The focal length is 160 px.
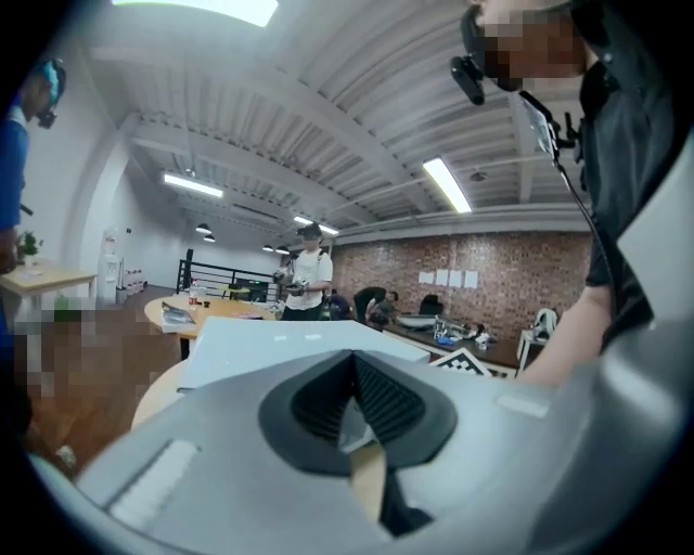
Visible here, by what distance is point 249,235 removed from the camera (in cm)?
458.3

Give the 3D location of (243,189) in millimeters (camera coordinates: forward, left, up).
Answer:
(3319, 2552, 1972)

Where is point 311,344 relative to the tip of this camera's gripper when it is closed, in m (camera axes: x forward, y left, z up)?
(0.199, 0.084, -0.094)

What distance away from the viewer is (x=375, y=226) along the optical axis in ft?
12.37

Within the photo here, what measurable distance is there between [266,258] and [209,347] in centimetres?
542.8

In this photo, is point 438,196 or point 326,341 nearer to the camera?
point 326,341

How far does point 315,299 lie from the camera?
1581mm

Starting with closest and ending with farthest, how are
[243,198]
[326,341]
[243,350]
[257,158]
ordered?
[243,350] → [326,341] → [257,158] → [243,198]

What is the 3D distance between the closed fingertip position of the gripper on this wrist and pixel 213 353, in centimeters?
22.6

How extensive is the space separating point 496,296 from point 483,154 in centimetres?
217.0

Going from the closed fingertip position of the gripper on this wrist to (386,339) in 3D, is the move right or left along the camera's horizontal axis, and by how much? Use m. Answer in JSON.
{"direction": "right", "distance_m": 0.090}

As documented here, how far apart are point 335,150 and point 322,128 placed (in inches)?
27.93

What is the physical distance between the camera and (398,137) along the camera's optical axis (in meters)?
1.65

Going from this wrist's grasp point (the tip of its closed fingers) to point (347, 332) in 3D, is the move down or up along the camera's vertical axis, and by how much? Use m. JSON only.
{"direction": "down", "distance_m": 0.115}

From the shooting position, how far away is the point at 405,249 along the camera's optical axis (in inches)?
142.67

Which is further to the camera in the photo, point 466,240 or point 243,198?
point 243,198

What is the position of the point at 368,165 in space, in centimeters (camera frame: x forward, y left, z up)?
(230.9, -29.2, 165.6)

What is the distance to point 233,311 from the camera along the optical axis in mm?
1146

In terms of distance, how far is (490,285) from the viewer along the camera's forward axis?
2.27 metres

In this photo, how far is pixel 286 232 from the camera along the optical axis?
198.23 inches

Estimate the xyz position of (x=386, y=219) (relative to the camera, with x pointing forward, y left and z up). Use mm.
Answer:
(4170, -978, 1357)

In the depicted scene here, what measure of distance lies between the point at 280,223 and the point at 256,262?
1.46 m

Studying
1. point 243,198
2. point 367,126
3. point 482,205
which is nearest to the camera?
point 367,126

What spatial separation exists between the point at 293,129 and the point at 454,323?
2.97m

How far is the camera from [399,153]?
6.315 feet

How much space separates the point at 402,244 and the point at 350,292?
6.440 feet

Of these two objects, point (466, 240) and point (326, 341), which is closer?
point (326, 341)
